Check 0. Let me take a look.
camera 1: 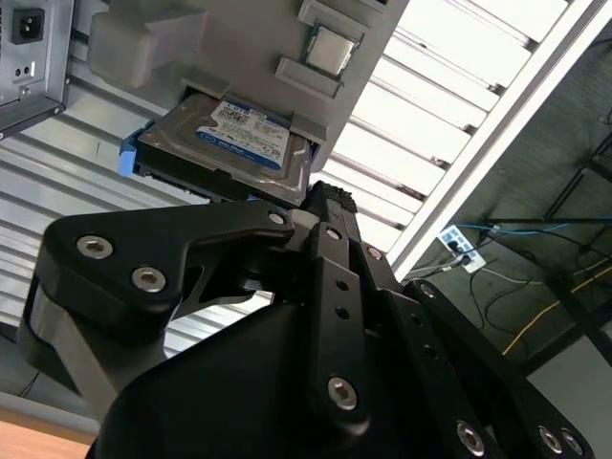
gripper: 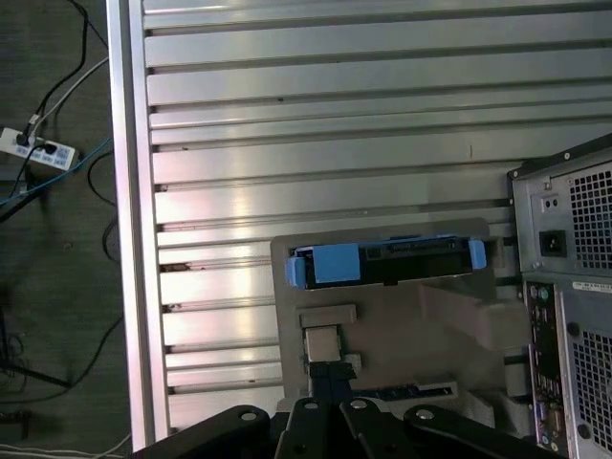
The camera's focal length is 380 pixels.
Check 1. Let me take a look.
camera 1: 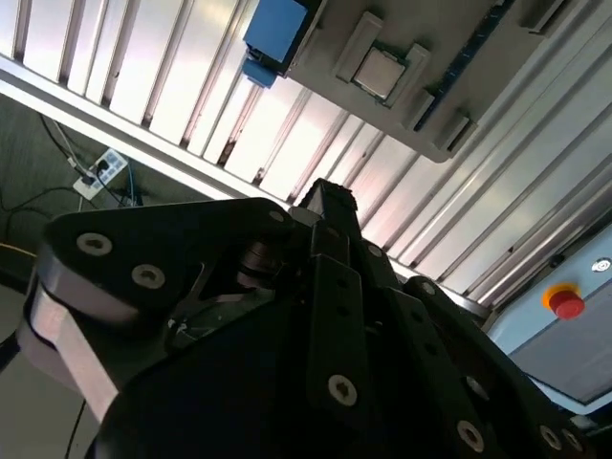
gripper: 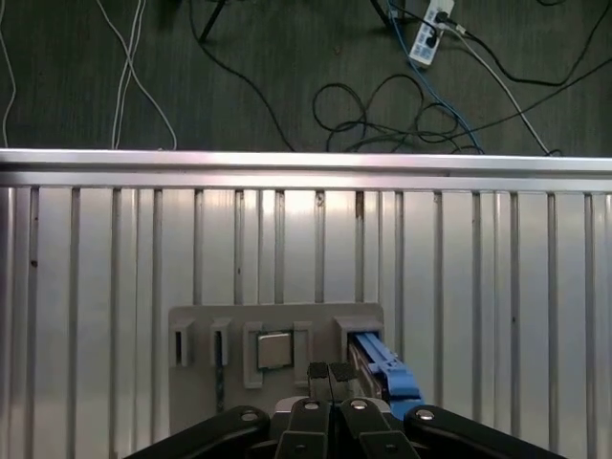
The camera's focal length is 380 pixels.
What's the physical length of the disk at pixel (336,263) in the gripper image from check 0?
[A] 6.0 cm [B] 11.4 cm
[B]

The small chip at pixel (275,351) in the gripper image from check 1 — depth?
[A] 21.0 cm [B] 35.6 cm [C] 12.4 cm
[B]

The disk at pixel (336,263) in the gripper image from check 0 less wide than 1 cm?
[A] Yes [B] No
[B]

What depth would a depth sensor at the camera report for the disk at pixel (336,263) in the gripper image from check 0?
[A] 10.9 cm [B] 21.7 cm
[B]

